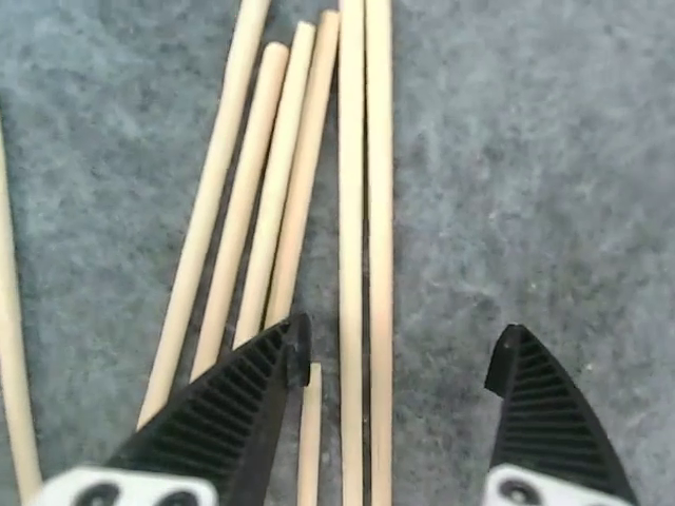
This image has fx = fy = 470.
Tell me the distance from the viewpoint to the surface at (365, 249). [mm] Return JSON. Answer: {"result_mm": 129}
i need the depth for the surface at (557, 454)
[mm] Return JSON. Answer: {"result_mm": 82}
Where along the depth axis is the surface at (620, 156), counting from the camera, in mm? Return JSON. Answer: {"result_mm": 131}
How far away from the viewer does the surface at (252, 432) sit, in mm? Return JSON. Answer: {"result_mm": 90}
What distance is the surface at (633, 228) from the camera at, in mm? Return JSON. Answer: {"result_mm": 135}
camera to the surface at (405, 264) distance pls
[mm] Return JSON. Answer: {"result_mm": 131}
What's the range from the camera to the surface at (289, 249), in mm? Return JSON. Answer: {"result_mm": 125}
